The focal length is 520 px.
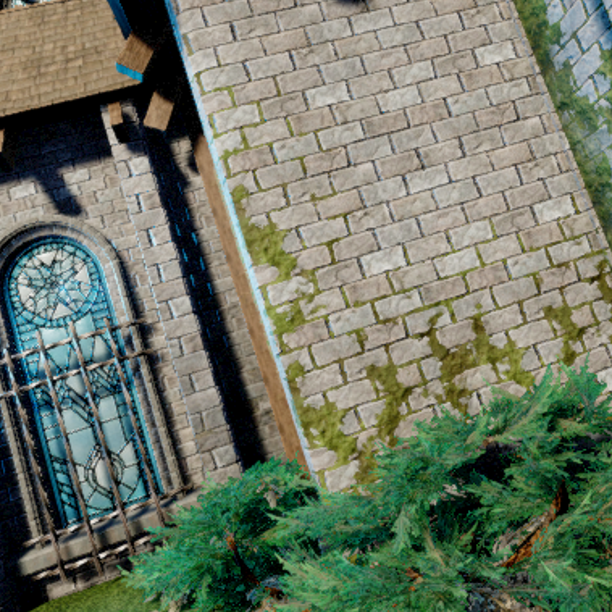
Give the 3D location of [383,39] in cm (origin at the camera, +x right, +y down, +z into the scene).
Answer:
(70, -236, 450)

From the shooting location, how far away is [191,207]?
23.9 ft

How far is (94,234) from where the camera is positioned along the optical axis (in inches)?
277

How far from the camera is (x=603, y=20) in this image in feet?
12.0

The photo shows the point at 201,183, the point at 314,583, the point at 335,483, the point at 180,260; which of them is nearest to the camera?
the point at 314,583

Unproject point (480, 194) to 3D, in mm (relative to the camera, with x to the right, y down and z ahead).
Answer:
(1515, -964, 4370)

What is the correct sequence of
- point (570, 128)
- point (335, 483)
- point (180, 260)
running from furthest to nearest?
1. point (180, 260)
2. point (570, 128)
3. point (335, 483)

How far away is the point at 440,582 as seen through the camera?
226 centimetres

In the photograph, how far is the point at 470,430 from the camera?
325 cm

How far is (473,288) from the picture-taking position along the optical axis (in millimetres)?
4263

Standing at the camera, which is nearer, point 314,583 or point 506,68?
point 314,583

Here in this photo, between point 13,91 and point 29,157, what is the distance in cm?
93

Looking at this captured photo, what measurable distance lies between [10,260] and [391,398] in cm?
568

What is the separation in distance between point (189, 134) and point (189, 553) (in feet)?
17.2

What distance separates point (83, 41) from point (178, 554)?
7.55m

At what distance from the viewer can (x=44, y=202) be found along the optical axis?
7166 millimetres

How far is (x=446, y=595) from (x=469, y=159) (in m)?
3.45

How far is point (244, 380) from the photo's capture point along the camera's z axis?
702 centimetres

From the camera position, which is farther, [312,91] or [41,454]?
[41,454]

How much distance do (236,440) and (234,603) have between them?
266 cm

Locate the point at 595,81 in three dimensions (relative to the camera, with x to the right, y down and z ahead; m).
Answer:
(2.28, -1.77, 3.92)

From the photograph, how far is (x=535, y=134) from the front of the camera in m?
4.47

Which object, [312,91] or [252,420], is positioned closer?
[312,91]
